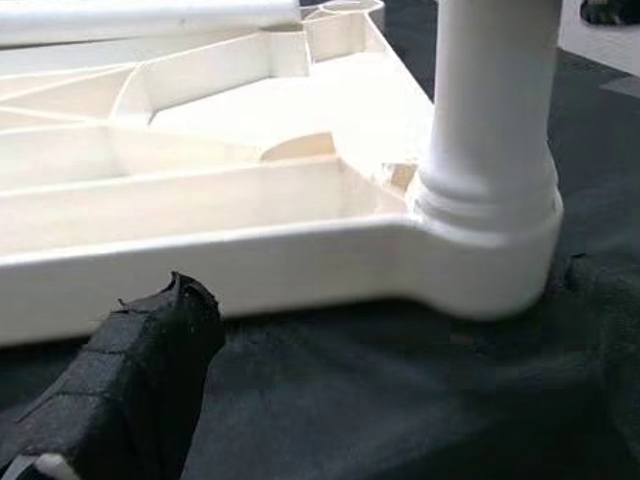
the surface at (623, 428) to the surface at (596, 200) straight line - 18.5 centimeters
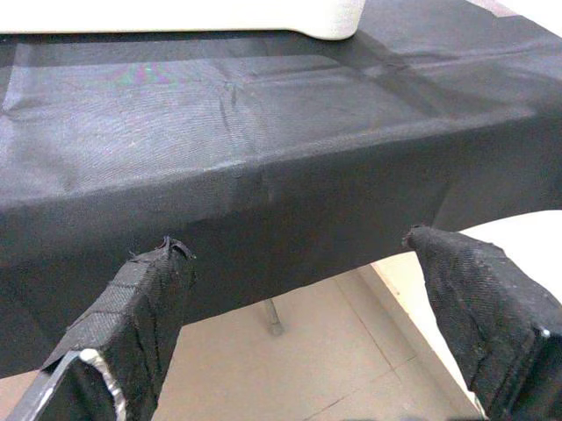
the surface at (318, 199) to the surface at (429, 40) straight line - 23.7 centimeters
